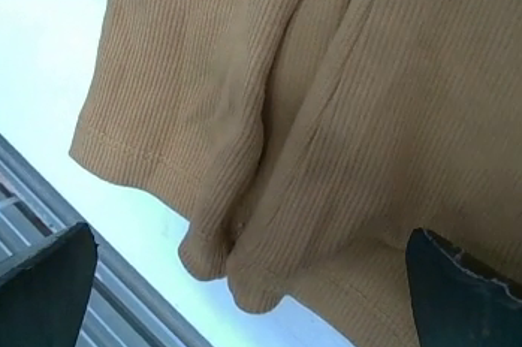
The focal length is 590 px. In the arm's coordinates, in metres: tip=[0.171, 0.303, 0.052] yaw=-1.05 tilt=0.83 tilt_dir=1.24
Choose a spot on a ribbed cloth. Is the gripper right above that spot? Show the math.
Ribbed cloth: pixel (461, 23)
Spot straight below the gripper: (283, 225)
Offset right in the picture: about 0.037 m
Offset up in the picture: about 0.055 m
Picture right, in the arm's axes = (cos(yaw), sin(yaw)) = (cos(-1.05), sin(-1.05)) = (0.498, -0.867)
Picture up, in the arm's axes = (-sin(yaw), cos(yaw)) = (0.867, 0.498)
Move = offset right * picture right + offset up * picture up = 0.037 * (0.498, -0.867) + 0.055 * (0.867, 0.498) = (0.066, -0.005) m
Target = tip + move = (0.171, 0.303) + (0.066, -0.005) = (0.237, 0.298) m
Distance to move = sqrt(0.066^2 + (-0.005)^2) = 0.066 m
Lined up (within 0.02 m)? 0.066 >= 0.02, so no
